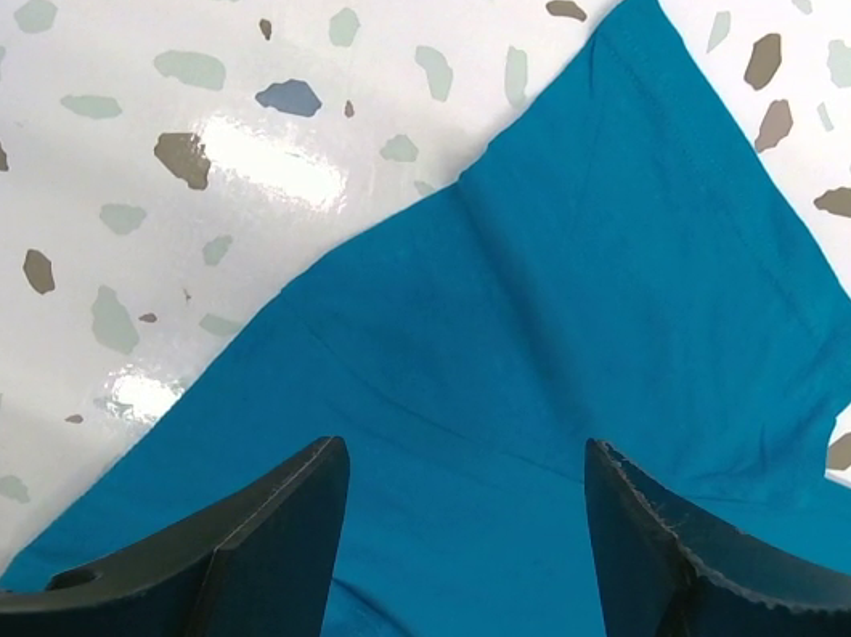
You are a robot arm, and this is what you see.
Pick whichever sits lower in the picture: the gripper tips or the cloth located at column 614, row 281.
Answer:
The gripper tips.
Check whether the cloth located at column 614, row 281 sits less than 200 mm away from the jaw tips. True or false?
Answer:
True.
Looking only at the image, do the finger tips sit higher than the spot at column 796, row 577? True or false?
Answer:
True.
